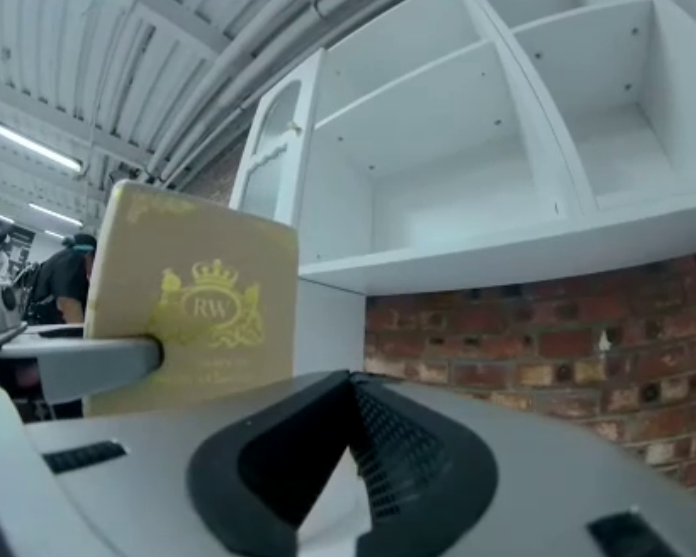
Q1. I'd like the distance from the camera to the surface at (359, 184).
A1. 0.61 meters or so.

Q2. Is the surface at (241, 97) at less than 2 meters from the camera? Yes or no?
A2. yes

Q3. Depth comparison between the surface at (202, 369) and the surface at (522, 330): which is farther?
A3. It's the surface at (522, 330).

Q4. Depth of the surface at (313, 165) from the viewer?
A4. The depth is 0.48 meters.

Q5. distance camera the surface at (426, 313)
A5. Estimated at 0.58 meters.

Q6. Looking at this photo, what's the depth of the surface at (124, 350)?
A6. It's 0.12 meters away.

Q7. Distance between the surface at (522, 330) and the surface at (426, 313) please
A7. Around 0.21 meters, point to point.

